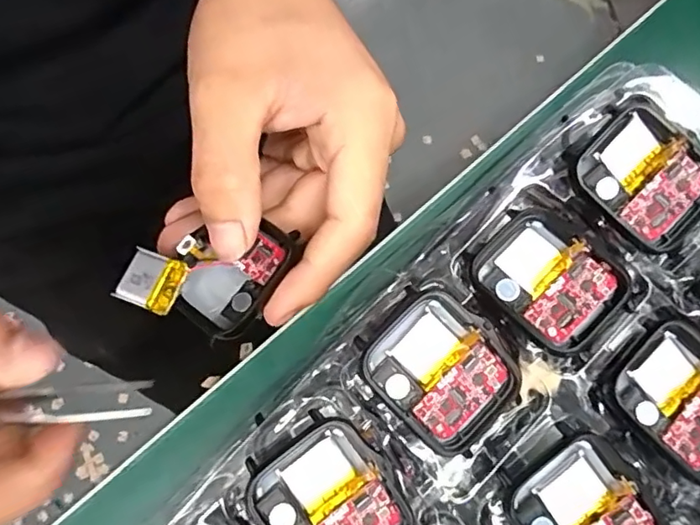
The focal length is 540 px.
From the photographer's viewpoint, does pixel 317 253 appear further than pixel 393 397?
Yes

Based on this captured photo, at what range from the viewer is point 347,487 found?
16.0cm

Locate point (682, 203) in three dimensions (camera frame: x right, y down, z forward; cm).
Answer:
(10.9, -1.9, 17.8)

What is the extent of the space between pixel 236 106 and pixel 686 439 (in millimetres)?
178

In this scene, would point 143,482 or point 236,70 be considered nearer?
point 236,70

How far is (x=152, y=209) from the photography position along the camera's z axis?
43.9cm

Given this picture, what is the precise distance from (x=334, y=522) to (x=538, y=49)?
1051 millimetres

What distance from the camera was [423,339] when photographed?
168 millimetres

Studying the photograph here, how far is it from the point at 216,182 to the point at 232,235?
0.063ft

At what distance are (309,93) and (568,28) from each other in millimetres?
1017

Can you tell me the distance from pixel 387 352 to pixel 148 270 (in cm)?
8.9

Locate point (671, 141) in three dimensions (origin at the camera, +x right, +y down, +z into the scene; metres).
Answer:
(0.105, -0.040, 0.178)

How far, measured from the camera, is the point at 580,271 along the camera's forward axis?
17.5 centimetres

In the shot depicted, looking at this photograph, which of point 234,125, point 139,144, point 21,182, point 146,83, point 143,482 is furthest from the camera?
point 139,144

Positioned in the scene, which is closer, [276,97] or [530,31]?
[276,97]

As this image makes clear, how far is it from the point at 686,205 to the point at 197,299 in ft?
0.556

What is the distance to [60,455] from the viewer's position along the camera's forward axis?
0.160 meters

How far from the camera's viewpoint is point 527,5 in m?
1.049

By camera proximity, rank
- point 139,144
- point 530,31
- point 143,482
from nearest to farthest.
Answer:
point 143,482 → point 139,144 → point 530,31

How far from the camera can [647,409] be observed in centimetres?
16.8

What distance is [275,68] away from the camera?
18.3 cm

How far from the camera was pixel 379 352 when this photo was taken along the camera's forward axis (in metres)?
0.168

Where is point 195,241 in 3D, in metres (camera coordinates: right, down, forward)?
(-0.056, -0.008, 0.197)
